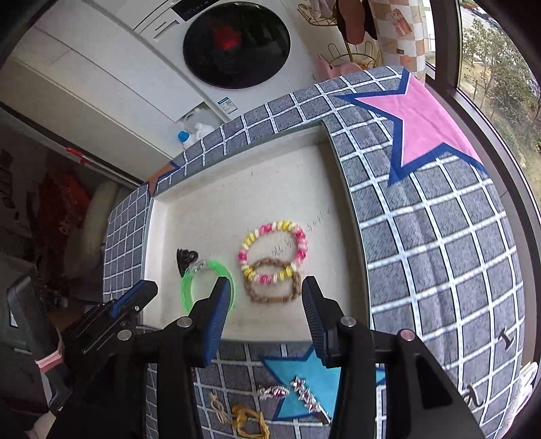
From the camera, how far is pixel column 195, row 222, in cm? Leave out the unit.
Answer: 28.3
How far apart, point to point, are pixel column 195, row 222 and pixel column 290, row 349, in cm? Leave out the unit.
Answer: 20.7
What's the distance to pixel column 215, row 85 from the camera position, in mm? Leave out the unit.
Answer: 844
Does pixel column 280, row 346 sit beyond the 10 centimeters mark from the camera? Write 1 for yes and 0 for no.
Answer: 1
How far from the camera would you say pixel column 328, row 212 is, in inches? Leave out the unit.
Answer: 7.7
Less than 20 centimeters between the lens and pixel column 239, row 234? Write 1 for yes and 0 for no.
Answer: 0
